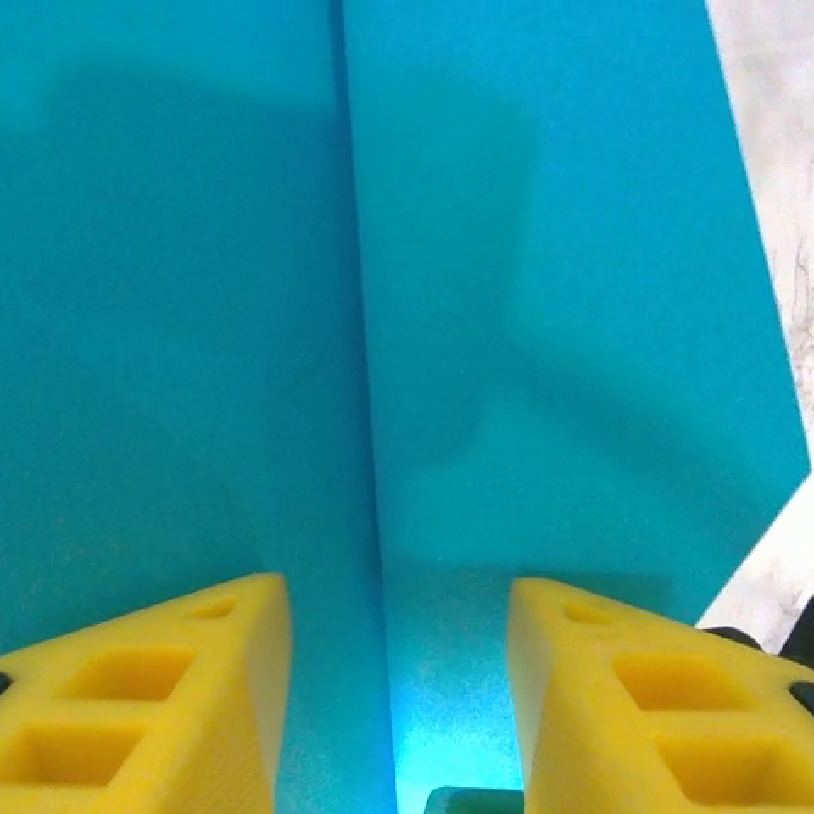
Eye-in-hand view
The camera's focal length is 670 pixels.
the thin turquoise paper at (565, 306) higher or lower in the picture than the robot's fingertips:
higher
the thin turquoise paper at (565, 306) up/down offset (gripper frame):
4.1 centimetres up
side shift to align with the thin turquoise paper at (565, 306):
2.1 centimetres to the right
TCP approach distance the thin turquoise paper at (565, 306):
1.4 centimetres
